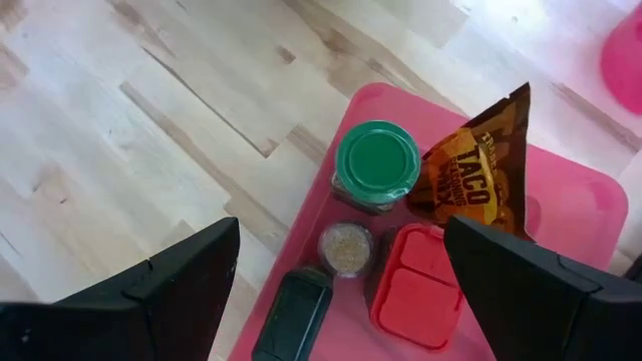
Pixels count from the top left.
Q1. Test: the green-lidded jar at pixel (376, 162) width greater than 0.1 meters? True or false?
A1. False.

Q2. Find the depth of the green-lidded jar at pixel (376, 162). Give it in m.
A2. It's roughly 0.172 meters from the lens.

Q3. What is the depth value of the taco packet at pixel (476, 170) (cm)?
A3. Estimated at 19.5 centimeters.

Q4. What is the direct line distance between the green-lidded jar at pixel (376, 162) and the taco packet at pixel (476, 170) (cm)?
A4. Best guess: 6.9 centimeters.

